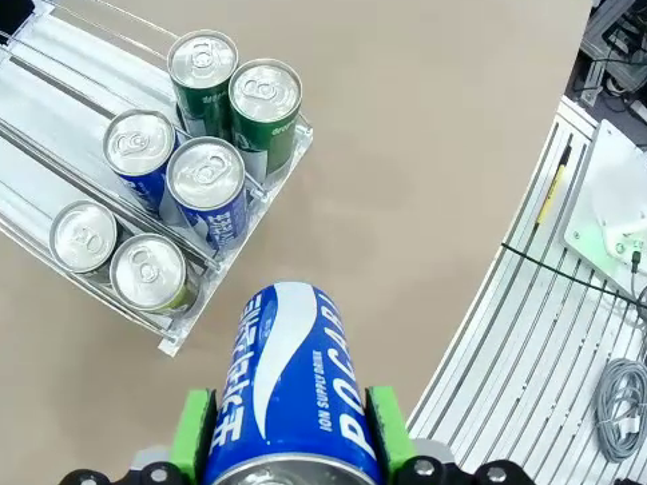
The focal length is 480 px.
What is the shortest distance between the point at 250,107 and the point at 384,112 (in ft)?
0.69

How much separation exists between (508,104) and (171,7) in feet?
1.32

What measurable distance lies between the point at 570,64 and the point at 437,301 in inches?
14.86

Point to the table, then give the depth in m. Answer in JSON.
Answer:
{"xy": [425, 138], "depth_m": 0.495}

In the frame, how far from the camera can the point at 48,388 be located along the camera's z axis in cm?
38.8

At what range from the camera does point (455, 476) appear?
0.10 metres

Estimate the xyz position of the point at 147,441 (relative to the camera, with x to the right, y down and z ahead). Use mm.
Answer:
(-159, 182, 393)

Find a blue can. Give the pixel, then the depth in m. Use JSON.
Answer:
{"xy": [292, 365], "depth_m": 0.139}

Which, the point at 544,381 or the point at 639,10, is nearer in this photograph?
the point at 544,381

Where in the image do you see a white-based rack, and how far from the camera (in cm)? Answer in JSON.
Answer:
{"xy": [11, 112], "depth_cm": 43.2}

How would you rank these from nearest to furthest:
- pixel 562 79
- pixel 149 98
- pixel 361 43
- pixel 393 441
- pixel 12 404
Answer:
pixel 393 441
pixel 12 404
pixel 149 98
pixel 361 43
pixel 562 79

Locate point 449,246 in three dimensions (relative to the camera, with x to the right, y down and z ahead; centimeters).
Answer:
(12.7, 0.3, 47.3)

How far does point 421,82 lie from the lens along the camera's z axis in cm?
50.9

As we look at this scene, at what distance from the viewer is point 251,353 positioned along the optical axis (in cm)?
15.2

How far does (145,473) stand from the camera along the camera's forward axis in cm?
9.9

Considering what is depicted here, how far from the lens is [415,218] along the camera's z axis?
1.554ft

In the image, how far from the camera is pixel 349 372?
6.01 inches

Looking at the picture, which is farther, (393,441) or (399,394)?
(399,394)

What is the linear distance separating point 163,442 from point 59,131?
1.074 ft

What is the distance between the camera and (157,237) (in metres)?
0.31
